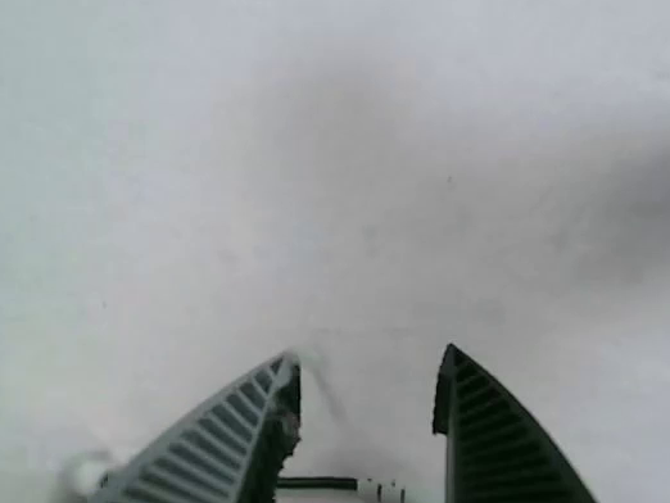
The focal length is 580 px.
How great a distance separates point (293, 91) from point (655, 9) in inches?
4.14

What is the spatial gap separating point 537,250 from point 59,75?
158 mm

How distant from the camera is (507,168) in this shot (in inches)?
6.69

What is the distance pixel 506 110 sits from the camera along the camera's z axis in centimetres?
17.0

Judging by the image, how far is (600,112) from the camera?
0.17 metres

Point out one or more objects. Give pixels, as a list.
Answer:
- black wire (322,481)

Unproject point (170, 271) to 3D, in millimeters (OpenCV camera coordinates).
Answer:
(-52, 6, 182)

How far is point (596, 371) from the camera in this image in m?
0.17

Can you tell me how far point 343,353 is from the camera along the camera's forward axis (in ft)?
0.57

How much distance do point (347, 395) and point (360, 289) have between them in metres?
0.03

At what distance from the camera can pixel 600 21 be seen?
0.554 feet

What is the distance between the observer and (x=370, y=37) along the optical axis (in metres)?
0.17

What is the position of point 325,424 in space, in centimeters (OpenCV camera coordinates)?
(-0.3, 5.1, 17.2)

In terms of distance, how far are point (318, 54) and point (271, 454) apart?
0.383 feet

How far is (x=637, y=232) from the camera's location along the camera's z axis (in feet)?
0.54
